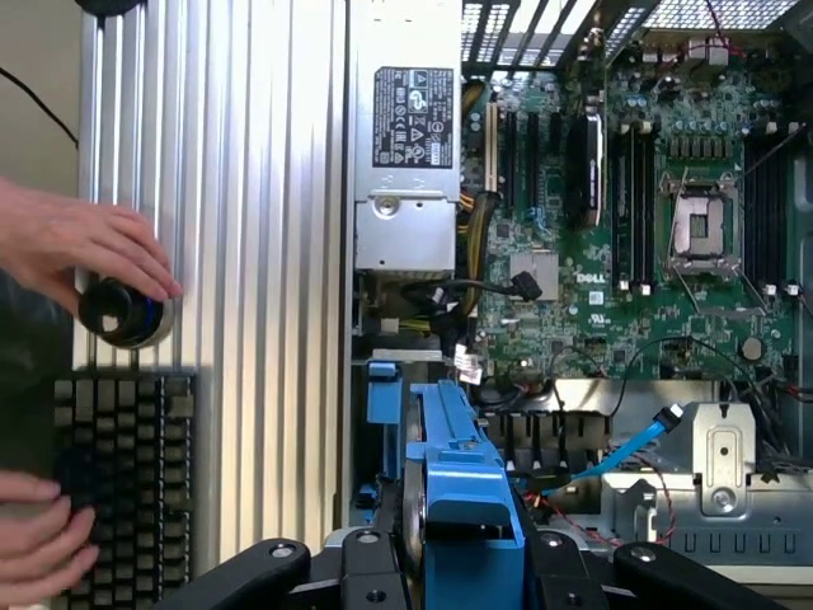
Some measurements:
Width of the round black knob greater than 4.8 in? True or false? False.
Guess how far the black keyboard is from the lens. Give it in inches. 17.5 in.
The black keyboard at (121, 472) is how far from the round black knob at (122, 314) (inches)? 5.6 in.
